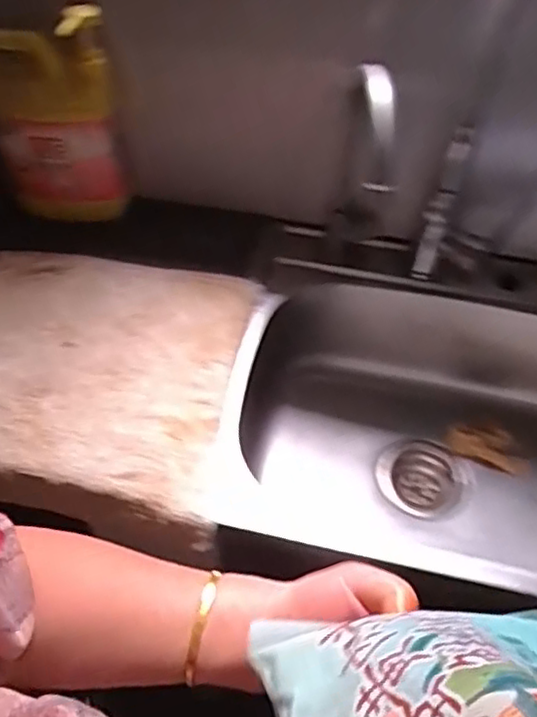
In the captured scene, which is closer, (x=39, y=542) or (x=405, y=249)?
(x=39, y=542)

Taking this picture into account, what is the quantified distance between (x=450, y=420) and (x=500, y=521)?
0.136 meters

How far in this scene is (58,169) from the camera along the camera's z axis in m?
0.741

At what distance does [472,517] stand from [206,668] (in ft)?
1.692

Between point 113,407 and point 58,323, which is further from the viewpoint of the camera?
point 58,323

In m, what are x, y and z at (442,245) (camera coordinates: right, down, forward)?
(0.199, -0.130, 0.744)

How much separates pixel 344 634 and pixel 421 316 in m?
0.549

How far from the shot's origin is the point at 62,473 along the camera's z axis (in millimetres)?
600

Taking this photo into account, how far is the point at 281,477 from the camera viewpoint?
0.806 meters

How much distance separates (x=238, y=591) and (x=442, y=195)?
0.497m

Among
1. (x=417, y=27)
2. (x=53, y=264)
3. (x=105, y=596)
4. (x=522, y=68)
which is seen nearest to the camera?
(x=105, y=596)

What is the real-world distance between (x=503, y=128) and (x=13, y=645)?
2.029ft

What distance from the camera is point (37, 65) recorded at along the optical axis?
0.669 m

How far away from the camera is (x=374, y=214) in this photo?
0.775 meters

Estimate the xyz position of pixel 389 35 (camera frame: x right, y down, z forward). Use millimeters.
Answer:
(131, -351, 701)

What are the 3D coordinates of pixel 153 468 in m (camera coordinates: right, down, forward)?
(-0.109, 0.104, 0.605)

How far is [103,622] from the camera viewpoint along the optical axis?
36.7 cm

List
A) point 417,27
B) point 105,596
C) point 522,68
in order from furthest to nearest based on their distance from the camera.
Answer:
point 417,27, point 522,68, point 105,596

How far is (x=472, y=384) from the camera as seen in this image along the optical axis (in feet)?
2.739

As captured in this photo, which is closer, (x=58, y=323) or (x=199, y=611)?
(x=199, y=611)

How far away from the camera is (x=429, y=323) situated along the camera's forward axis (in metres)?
0.803

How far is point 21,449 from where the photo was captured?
61.5cm

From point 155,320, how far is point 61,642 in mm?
404
